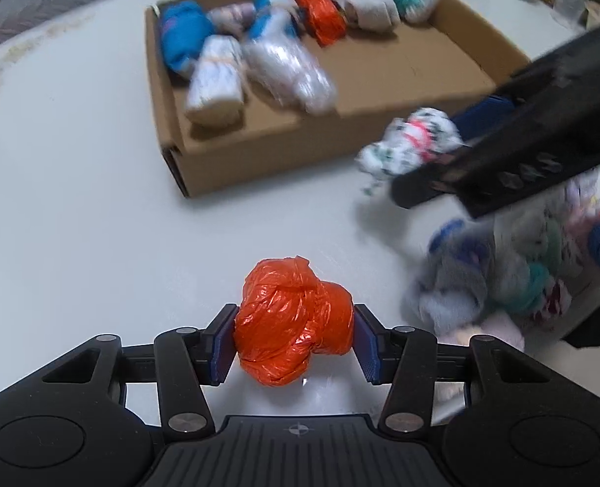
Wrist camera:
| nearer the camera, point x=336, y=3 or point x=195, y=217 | point x=195, y=217 |
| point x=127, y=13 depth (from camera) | 35.3 centimetres |
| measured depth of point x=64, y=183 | 22.9 centimetres |
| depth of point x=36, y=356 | 17.1 centimetres |
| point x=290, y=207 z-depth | 22.5 centimetres |
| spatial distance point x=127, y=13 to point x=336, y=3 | 27.1 centimetres |
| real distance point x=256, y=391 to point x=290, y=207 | 11.3 centimetres |
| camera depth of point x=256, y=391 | 17.5 centimetres |
